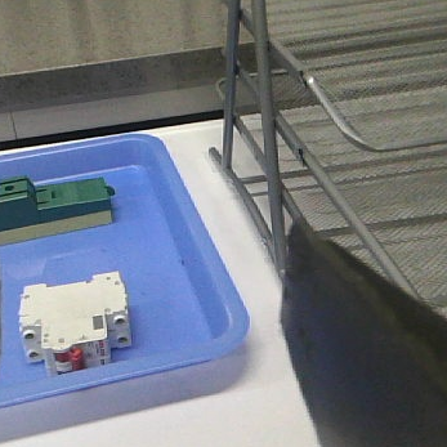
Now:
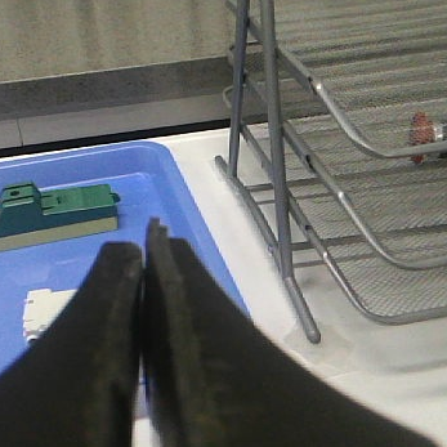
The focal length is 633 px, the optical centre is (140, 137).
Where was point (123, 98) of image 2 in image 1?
[116, 90]
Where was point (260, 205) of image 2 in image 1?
[254, 197]
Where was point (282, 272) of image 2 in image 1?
[276, 264]
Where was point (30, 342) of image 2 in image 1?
[26, 337]
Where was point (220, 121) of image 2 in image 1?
[214, 112]
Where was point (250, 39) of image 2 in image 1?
[242, 30]
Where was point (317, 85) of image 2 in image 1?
[309, 78]
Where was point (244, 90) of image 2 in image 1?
[236, 83]
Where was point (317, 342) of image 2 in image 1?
hidden
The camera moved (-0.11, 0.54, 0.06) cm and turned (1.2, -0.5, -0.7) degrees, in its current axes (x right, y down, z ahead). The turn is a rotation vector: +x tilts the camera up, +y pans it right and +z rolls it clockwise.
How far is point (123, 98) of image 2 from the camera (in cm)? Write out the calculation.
In image 1: (116, 90)
Lens distortion: small
With the camera's turn undone = (116, 90) rotated by (-1.2, 0.5, 0.7) degrees = (122, 103)
Disparity in y = 103 - 98 = 5 px, too small to triangulate
Depth ≈ 71.8 cm
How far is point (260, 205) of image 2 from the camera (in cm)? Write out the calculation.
In image 1: (254, 197)
Lens distortion: small
With the camera's turn undone = (254, 197) rotated by (-1.2, 0.5, 0.7) degrees = (259, 212)
Disparity in y = 212 - 205 = 7 px, too small to triangulate
Depth ≈ 59.0 cm
